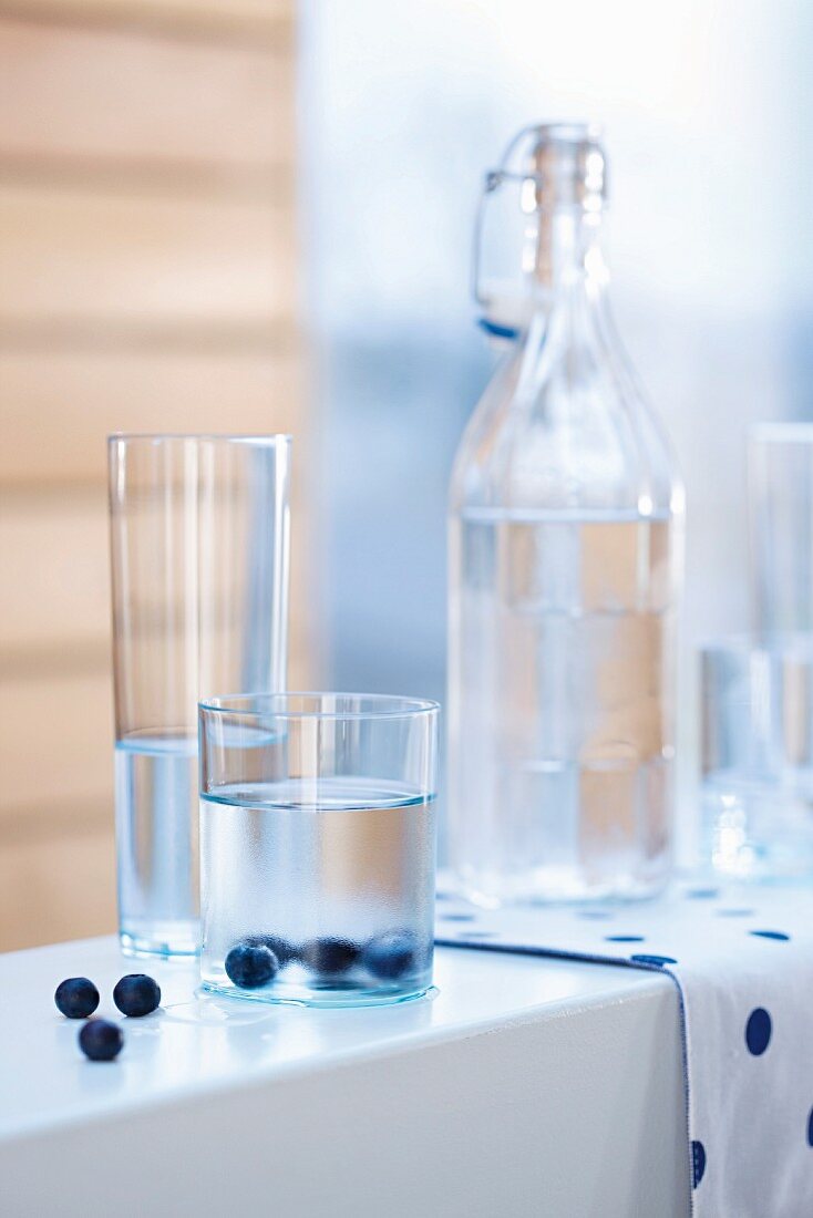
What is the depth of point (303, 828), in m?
1.083
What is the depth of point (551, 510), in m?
1.255
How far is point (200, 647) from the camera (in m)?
1.155
